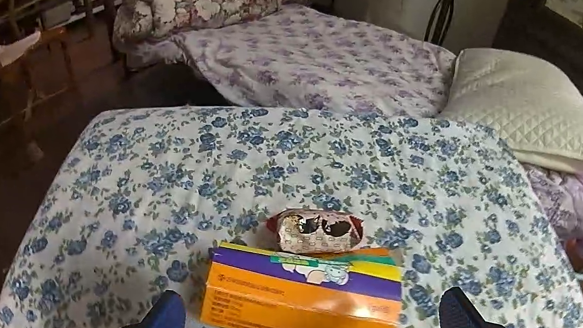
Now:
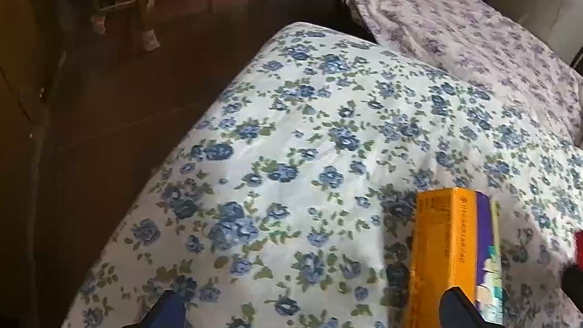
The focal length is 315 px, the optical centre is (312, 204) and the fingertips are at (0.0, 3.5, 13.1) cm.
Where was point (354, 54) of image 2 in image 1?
[134, 127]
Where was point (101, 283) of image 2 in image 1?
out of view
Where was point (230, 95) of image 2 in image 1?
[46, 198]
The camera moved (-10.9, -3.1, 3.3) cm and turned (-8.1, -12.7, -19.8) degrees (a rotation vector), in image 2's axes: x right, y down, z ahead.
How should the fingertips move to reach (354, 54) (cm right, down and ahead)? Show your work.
Match in image 1: (134, 127)
Lens distortion: too large to triangulate
Estimated depth: about 24.7 cm
Right of the camera: about 3.6 cm
Down from the camera: about -12.9 cm
From the fingertips = (right, down, depth) - fingertips = (3.6, -12.9, 24.7) - (0.0, 3.5, 13.1) = (3.6, -16.4, 11.6) cm
Is that point where the fingertips would close? no
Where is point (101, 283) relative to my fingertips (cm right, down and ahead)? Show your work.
Match in image 1: out of view, so can't triangulate
Estimated depth: about 13.4 cm
Right of the camera: about -11.1 cm
Down from the camera: about 4.1 cm
From the fingertips = (right, down, depth) - fingertips = (-11.1, 4.1, 13.4) - (0.0, 3.5, 13.1) = (-11.1, 0.6, 0.3) cm
Is that point where the fingertips would close? no
